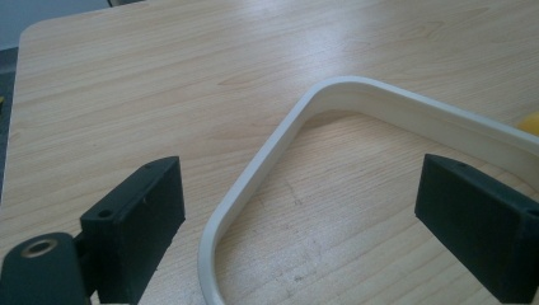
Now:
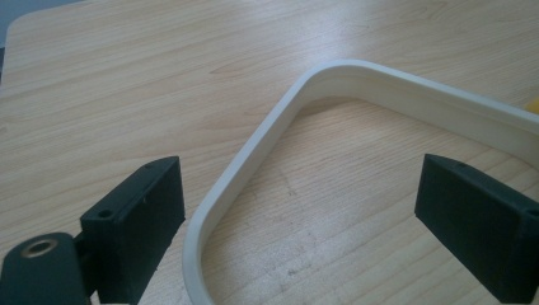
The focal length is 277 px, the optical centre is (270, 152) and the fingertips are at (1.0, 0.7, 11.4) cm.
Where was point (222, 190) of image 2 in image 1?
[235, 198]
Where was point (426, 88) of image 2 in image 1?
[423, 104]
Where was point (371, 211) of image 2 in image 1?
[373, 221]
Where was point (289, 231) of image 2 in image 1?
[295, 239]
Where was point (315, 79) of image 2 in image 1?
[322, 93]
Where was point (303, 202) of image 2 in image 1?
[308, 211]
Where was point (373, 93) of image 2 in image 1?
[374, 108]
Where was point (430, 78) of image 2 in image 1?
[427, 94]
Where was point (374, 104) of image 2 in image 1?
[375, 119]
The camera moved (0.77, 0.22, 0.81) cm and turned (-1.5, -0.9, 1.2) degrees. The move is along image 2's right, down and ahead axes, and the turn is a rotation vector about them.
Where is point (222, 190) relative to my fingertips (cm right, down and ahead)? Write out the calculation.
Same point in image 1: (235, 198)
Lens distortion: small
Without the rotation = (235, 198) rotated by (1.5, 0.9, -1.2) degrees = (240, 191)
Parallax in x = 240 - 222 = 18 px
Pixels from centre = 240 - 270 = -30 px
Depth = (focal length · move right - pixels from centre · move ahead) / parallax = (277 · 0.77 - (-30) · 0.81) / 18 = (213.29 - (-24.3)) / 18 = 237.59 / 18 = 13.2 cm
Right of the camera = (x - centre x) · depth / focal length = (222 - 270) · 13.2 / 277 = -2.3 cm
Down from the camera = (y - centre y) · depth / focal length = (190 - 152) · 13.2 / 277 = 1.8 cm
From the fingertips = (right, down, depth) - fingertips = (-2.3, 1.8, 13.2) - (1.0, 0.7, 11.4) = (-3.3, 1.1, 1.8) cm
Would closing now pinch that exact spot? maybe
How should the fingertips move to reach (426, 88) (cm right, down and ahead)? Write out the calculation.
Same point in image 1: (423, 104)
Lens distortion: small
Without the rotation = (423, 104) rotated by (1.5, 0.9, -1.2) degrees = (428, 93)
Parallax in y = 93 - 88 = 5 px, too small to triangulate
Depth ≈ 17.2 cm
Right of the camera = (x - centre x) · depth / focal length = (426 - 270) · 17.2 / 277 = 9.7 cm
Down from the camera = (y - centre y) · depth / focal length = (88 - 152) · 17.2 / 277 = -4.0 cm
From the fingertips = (right, down, depth) - fingertips = (9.7, -4.0, 17.2) - (1.0, 0.7, 11.4) = (8.7, -4.7, 5.8) cm
Would closing now pinch that exact spot? no
